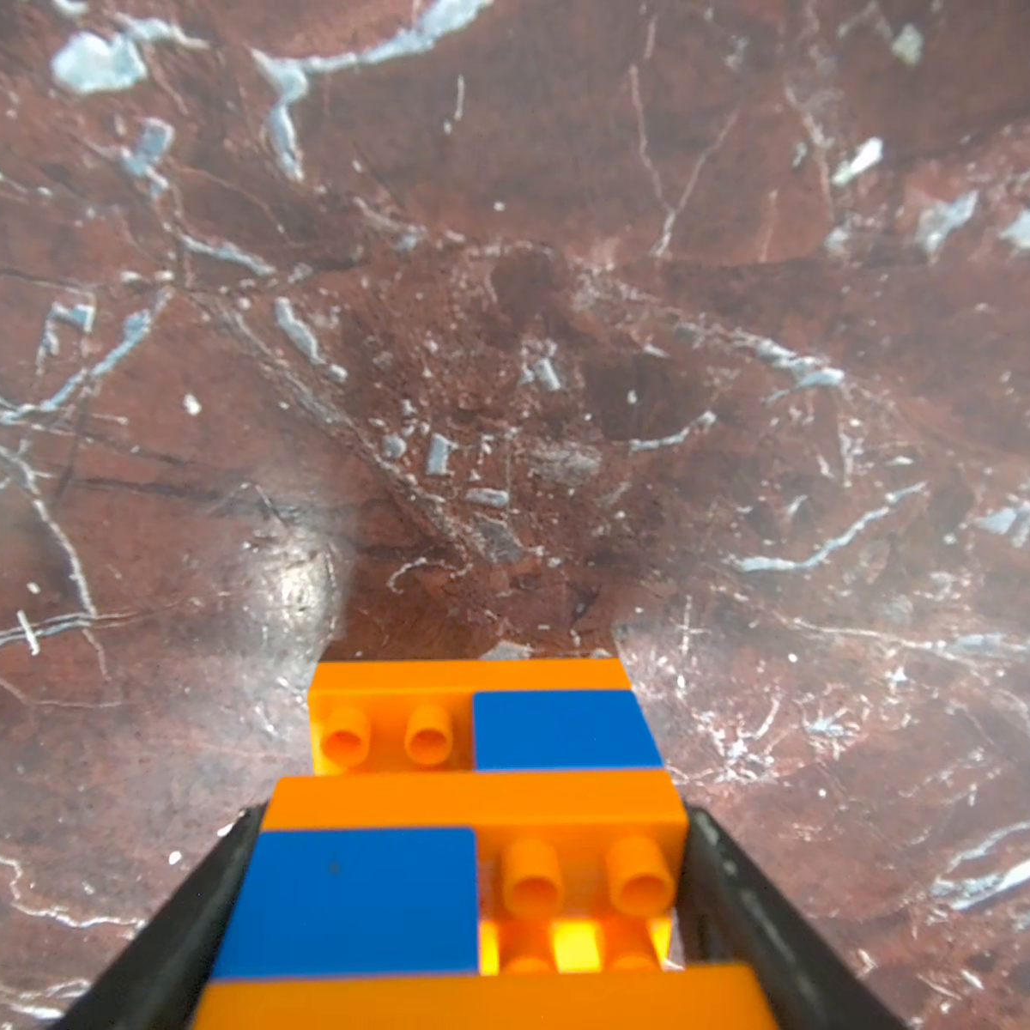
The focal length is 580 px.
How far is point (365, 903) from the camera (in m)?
0.071
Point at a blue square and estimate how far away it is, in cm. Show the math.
Pixel: (357, 903)
Edge pixels: (235, 905), (479, 900)
Size in the image = sqrt((479 - 235)**2 + (905 - 900)**2) = 244 px
True size ~ 3.0 cm
Depth = focal length * true size / size in the image = 580 * 3.0 / 244 = 7.1 cm
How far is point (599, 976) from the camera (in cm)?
6.0
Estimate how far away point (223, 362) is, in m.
0.100
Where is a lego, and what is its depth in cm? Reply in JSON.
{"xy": [580, 839], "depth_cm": 8.2}
